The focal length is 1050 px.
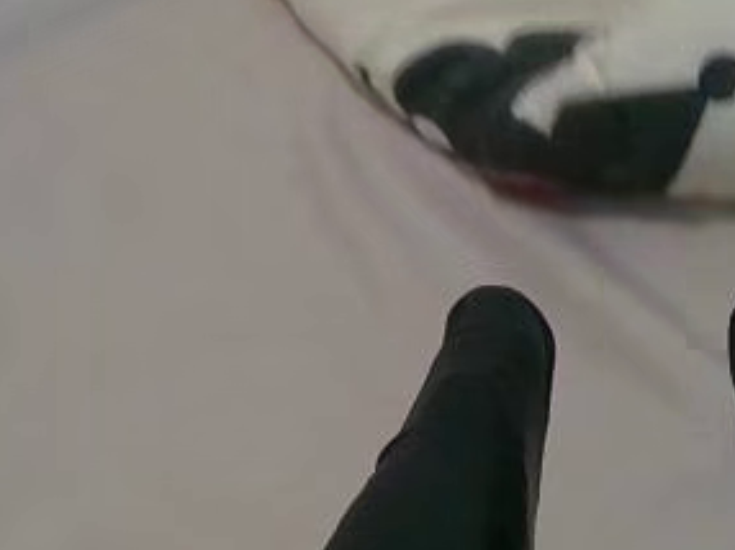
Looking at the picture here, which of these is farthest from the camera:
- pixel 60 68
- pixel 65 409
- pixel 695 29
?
pixel 60 68

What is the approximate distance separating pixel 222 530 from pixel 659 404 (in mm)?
160

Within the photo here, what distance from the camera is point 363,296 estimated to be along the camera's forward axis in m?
0.45

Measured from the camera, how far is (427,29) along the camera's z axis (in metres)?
0.50

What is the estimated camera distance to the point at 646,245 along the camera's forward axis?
0.41 m

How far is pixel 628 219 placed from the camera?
42.0 cm

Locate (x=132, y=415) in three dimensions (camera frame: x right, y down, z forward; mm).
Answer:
(-94, 57, 451)

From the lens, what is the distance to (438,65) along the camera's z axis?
0.48 m

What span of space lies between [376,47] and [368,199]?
0.264 feet

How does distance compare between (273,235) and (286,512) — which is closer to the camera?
(286,512)

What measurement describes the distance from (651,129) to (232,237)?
0.22 meters

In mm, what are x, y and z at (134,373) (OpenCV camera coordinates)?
(-98, 42, 472)

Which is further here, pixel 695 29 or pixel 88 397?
pixel 88 397

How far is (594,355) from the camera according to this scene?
1.228 feet

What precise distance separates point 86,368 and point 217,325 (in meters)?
0.06

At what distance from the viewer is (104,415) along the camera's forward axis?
1.505ft

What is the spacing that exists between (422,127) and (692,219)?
0.476ft

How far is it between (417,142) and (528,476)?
0.45 m

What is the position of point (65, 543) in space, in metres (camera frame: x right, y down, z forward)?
(-0.109, 0.098, 0.411)

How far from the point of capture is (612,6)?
0.46m

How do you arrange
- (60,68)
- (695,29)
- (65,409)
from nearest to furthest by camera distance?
(695,29), (65,409), (60,68)

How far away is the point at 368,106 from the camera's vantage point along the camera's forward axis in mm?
569
